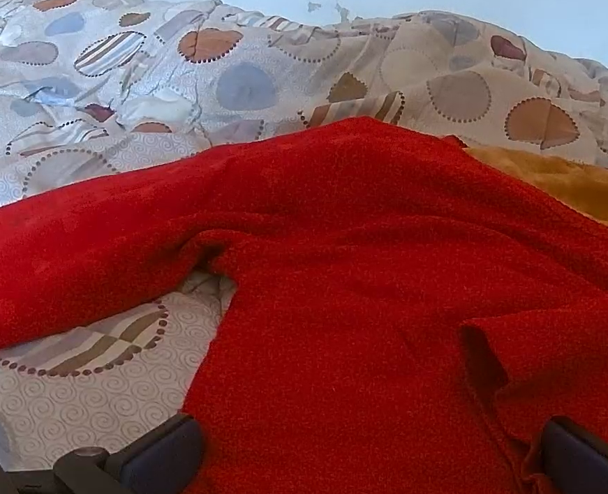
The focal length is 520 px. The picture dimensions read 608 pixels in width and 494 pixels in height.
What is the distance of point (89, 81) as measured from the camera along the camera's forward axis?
1.671ft

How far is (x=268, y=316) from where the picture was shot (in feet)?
0.639

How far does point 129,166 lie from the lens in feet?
1.193

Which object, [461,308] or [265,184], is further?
[265,184]

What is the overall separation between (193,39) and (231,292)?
394 mm

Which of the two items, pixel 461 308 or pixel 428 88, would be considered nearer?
pixel 461 308

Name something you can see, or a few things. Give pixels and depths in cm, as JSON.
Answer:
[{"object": "red knit sweater", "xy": [378, 321], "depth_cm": 18.6}, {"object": "patterned quilt", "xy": [88, 83], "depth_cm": 50.2}]

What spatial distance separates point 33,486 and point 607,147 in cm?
48.8

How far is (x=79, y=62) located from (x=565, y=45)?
1.219 metres

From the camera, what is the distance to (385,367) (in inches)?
6.66

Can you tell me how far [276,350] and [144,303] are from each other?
0.232 ft

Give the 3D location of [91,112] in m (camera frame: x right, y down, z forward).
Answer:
(-0.203, -0.129, 0.458)

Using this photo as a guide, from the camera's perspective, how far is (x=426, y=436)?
14.4 centimetres

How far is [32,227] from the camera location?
0.236 m

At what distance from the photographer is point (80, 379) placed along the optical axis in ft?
0.587

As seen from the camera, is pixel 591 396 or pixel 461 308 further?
pixel 461 308

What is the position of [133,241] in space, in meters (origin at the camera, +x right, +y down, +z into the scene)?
(-0.076, -0.004, 0.225)

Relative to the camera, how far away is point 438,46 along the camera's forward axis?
1.732 ft
